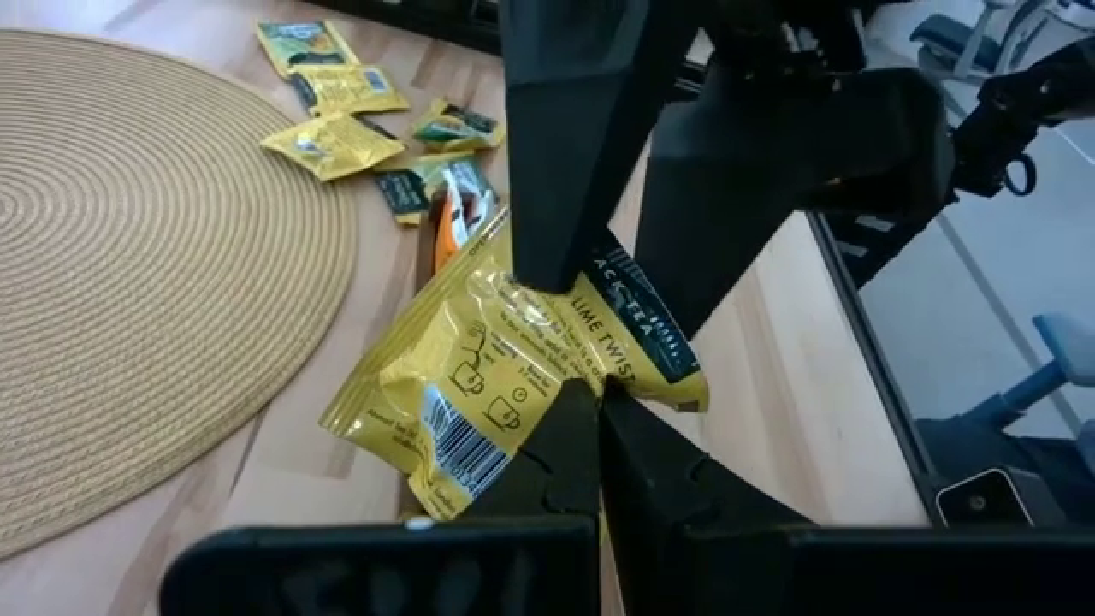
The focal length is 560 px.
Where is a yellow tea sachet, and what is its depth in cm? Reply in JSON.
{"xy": [450, 390], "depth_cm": 11.1}
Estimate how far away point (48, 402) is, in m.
0.23
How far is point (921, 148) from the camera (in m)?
0.14
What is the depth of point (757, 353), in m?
0.37
